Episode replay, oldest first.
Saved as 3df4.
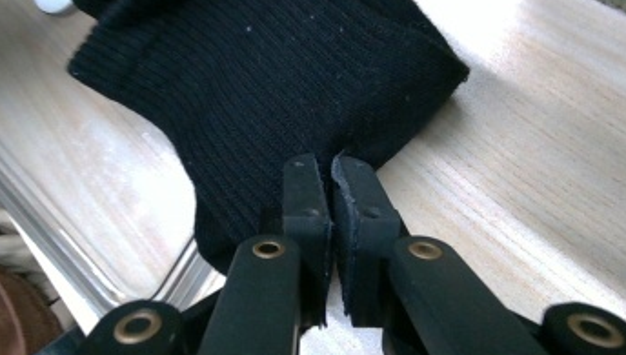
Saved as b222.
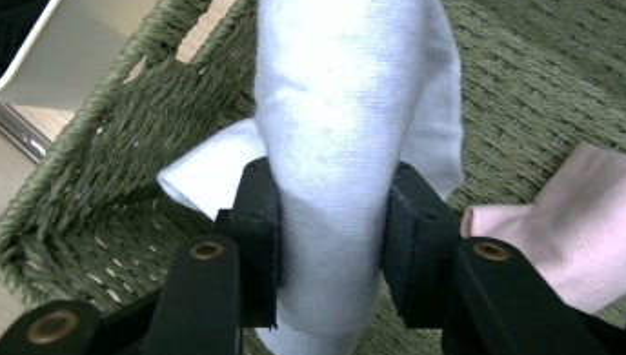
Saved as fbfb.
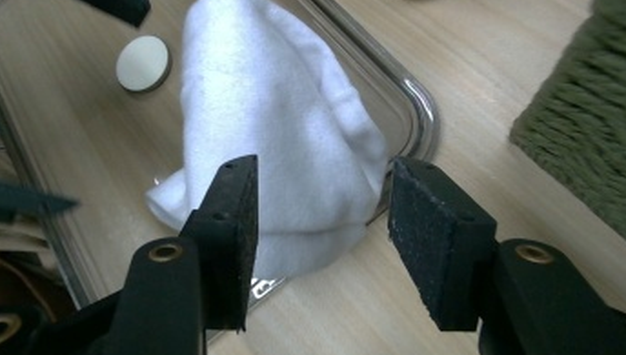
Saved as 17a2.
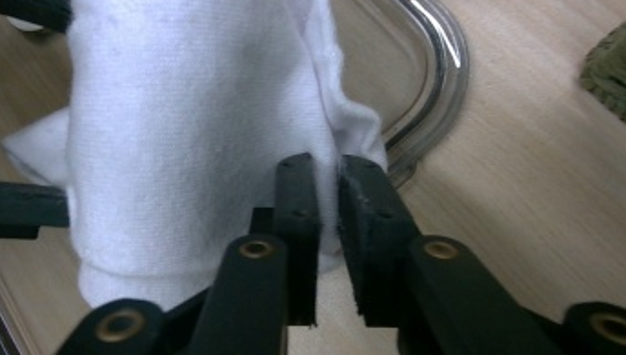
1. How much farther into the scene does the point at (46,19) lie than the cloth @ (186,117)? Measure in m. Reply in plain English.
Just about 0.025 m.
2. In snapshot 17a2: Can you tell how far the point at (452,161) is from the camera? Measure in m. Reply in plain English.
0.121 m, roughly.
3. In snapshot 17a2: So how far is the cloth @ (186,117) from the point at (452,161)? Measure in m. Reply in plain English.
Roughly 0.081 m.
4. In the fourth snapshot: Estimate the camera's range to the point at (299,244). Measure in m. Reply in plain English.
I'd estimate 0.072 m.
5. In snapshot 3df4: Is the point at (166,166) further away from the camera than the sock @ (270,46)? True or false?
True
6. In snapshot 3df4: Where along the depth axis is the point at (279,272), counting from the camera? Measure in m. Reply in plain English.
Looks like 0.062 m.
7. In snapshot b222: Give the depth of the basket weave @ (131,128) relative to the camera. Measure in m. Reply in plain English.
0.150 m, roughly.
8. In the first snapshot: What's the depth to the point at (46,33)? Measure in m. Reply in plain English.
The point at (46,33) sits about 0.185 m away.
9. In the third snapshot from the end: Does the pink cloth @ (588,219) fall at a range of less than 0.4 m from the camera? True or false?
True
